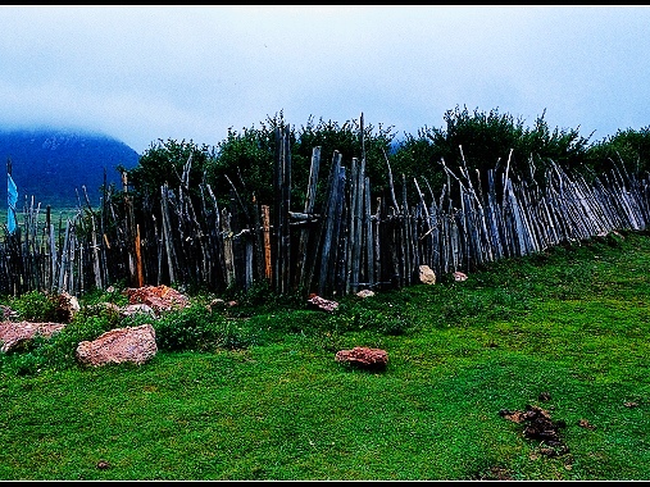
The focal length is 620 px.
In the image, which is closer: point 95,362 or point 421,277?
point 95,362

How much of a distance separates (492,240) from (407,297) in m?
3.35

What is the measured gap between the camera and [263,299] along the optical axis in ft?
25.7

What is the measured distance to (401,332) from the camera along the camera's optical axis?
6465 millimetres

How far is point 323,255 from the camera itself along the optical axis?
7836 mm

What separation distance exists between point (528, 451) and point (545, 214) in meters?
9.45

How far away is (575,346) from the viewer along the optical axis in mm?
5941

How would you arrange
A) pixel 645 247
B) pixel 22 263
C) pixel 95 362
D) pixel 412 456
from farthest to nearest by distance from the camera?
1. pixel 645 247
2. pixel 22 263
3. pixel 95 362
4. pixel 412 456

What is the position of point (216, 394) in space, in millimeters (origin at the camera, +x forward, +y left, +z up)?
(4587, 811, -1116)

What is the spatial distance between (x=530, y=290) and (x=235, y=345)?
4804mm

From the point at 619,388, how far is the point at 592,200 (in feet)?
33.6

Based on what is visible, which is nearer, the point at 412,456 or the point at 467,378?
the point at 412,456

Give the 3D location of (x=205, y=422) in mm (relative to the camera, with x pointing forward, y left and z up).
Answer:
(4068, 787, -1175)

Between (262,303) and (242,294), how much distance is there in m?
0.43

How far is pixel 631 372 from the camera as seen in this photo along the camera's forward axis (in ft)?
16.9

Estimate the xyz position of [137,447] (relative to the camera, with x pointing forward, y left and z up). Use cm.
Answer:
(371, 113, -123)

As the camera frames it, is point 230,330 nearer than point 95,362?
No

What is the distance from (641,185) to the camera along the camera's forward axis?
54.6ft

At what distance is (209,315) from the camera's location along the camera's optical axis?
6846 millimetres

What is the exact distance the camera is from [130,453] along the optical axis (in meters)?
3.65

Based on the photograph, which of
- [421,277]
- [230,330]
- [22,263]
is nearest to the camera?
[230,330]

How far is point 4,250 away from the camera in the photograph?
12.0 m

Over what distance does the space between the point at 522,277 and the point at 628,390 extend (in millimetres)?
5262
